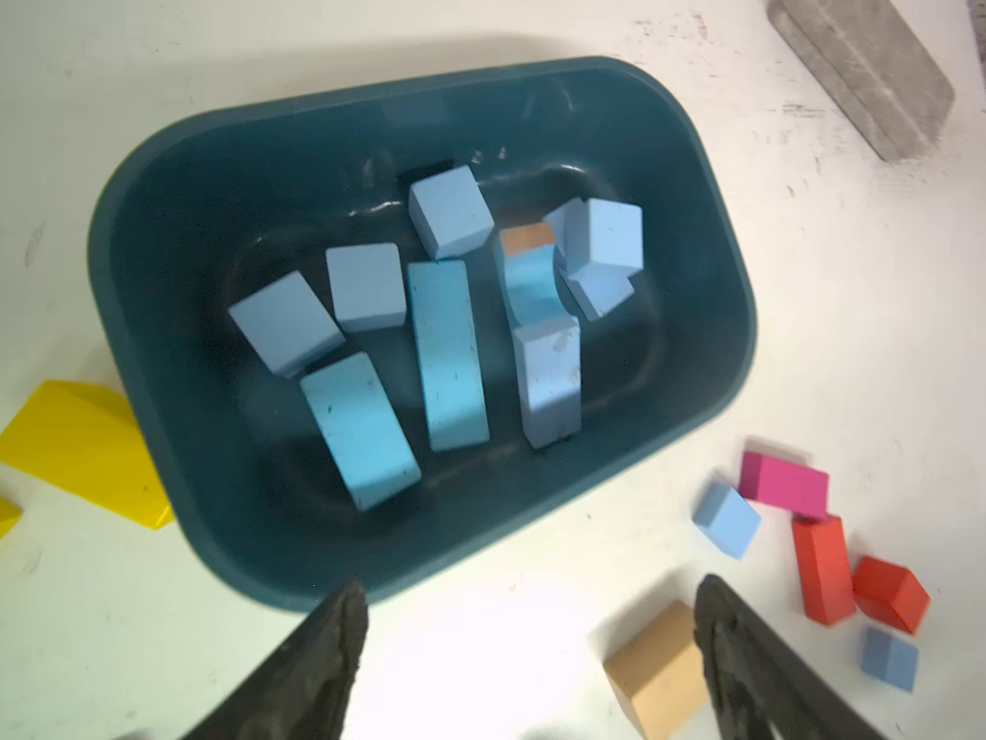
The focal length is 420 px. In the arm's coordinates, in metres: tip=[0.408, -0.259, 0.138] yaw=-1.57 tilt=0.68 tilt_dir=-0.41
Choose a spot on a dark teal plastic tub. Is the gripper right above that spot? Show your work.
Dark teal plastic tub: pixel (158, 192)
Where the gripper would land: (481, 533)
Offset right in the image ≈ -0.110 m
Offset up in the image ≈ 0.110 m
Image right, in the arm's axes = (cos(yaw), sin(yaw)) = (cos(-1.57), sin(-1.57)) = (0.001, -1.000)
Image up, in the arm's axes = (-sin(yaw), cos(yaw)) = (1.000, 0.001)
Move = offset right * image right + offset up * image up = -0.110 * (0.001, -1.000) + 0.110 * (1.000, 0.001) = (0.110, 0.110) m
New position = tip + move = (0.408, -0.259) + (0.110, 0.110) = (0.518, -0.149) m
Length of the move = sqrt(0.110^2 + 0.110^2) = 0.156 m
Lined up (within 0.02 m)? 0.156 >= 0.02, so no
